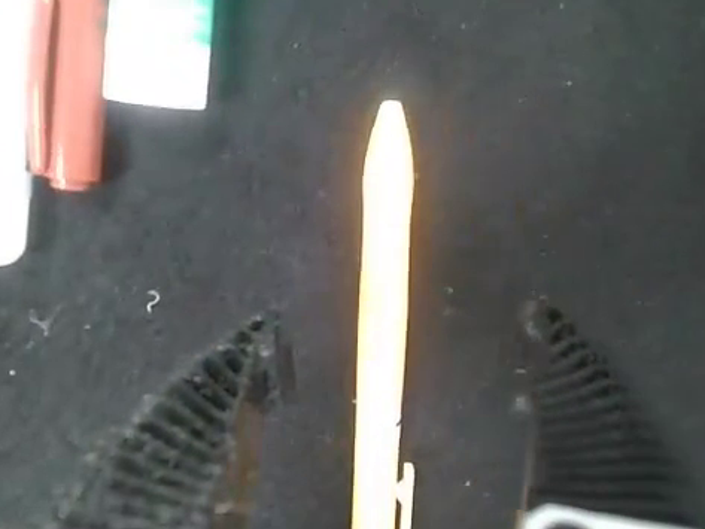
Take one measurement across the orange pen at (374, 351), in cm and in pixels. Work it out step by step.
Actual span ≈ 1.2 cm
Endpoints: (356, 351), (405, 353)
Span in the image = √((405 - 356)² + (353 - 351)²) = 49 px
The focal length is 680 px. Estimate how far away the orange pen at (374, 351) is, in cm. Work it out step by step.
Distance from the camera = focal length · actual span / span in the image = 680 · 1.2 / 49 = 16.7 cm
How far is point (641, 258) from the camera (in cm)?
16.5
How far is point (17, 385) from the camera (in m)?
0.152
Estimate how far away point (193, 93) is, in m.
0.130
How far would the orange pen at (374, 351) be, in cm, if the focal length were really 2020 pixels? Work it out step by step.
Distance from the camera = focal length · actual span / span in the image = 2020 · 1.2 / 49 = 49.5 cm
